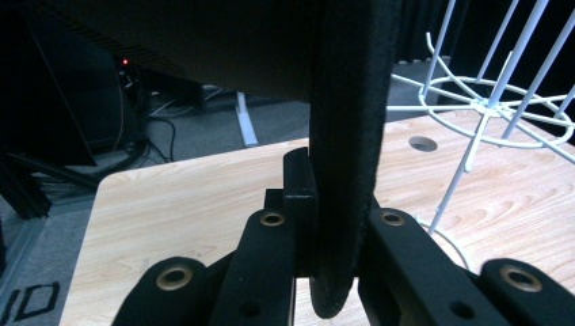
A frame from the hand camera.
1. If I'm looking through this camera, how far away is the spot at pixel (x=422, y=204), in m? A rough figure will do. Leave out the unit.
0.42
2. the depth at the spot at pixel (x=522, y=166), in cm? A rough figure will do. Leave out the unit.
48
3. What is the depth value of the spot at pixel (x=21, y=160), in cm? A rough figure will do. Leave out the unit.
109
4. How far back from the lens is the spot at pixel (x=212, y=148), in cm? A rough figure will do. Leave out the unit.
155
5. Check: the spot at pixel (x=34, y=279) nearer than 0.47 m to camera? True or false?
False.
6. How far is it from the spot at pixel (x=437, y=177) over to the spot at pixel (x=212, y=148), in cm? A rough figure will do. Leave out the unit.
126
